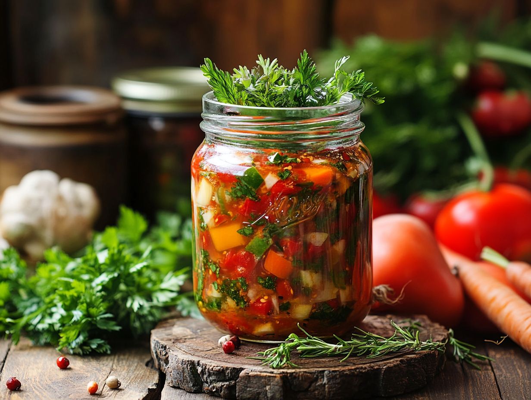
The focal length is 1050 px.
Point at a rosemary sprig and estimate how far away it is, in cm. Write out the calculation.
Position in the image: (366, 346)
Edge pixels: (251, 357), (491, 359)
Span in pixels = √((491 − 251)² + (359 − 357)²) = 240 px
Actual span ≈ 12.5 cm
Distance from the camera = focal length × actual span ÷ span in pixels = 1050 × 12.5 ÷ 240 = 54.7 cm
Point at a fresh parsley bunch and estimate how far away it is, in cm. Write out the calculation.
Position in the image: (288, 85)
Edge pixels: (208, 82), (377, 89)
Span in pixels = √((377 − 208)² + (89 − 82)²) = 169 px
Actual span ≈ 8.7 cm
Distance from the camera = focal length × actual span ÷ span in pixels = 1050 × 8.7 ÷ 169 = 54.1 cm
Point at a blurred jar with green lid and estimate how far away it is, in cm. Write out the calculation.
Position in the image: (160, 132)
Edge pixels: (151, 217), (164, 68)
Span in pixels = √((164 − 151)² + (217 − 68)²) = 150 px
Actual span ≈ 11.3 cm
Distance from the camera = focal length × actual span ÷ span in pixels = 1050 × 11.3 ÷ 150 = 79.1 cm
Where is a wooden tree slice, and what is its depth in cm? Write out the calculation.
Position in the image: (306, 381)
Edge pixels: (155, 362), (439, 370)
Span in pixels = √((439 − 155)² + (370 − 362)²) = 284 px
Actual span ≈ 14.6 cm
Distance from the camera = focal length × actual span ÷ span in pixels = 1050 × 14.6 ÷ 284 = 54.0 cm
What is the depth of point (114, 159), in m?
0.769
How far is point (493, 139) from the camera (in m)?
0.852
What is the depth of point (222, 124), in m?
0.545
